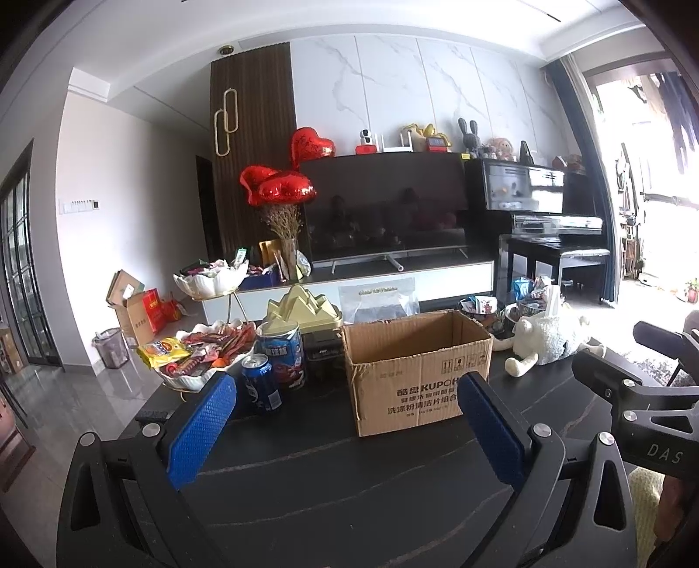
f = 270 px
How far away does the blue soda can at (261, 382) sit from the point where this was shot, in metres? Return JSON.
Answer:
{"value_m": 0.468}
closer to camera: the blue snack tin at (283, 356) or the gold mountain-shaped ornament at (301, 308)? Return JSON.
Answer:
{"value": "blue snack tin"}
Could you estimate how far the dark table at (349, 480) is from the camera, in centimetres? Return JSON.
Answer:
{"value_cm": 32.9}
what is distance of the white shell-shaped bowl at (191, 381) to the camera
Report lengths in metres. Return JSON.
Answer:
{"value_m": 0.440}
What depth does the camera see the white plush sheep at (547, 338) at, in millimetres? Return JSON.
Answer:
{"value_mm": 474}
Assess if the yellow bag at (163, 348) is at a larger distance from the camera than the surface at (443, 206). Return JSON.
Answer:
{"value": false}
